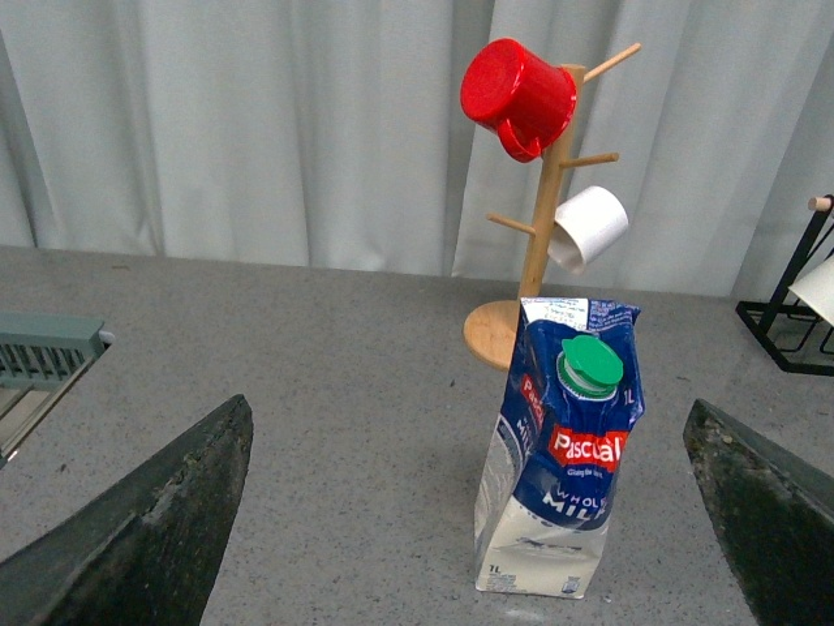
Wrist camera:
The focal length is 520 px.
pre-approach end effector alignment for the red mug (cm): 7 right, then 2 up
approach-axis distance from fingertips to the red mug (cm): 35
